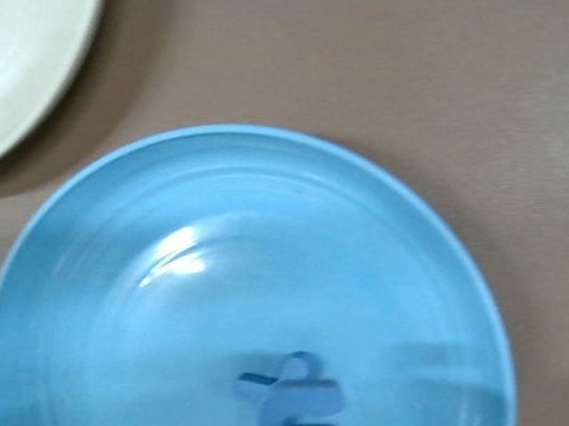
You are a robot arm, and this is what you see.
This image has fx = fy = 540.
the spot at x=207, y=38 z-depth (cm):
22
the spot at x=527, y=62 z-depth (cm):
19
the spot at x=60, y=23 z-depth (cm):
23
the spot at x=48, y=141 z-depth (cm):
23
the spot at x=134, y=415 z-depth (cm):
22
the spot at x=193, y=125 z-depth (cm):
22
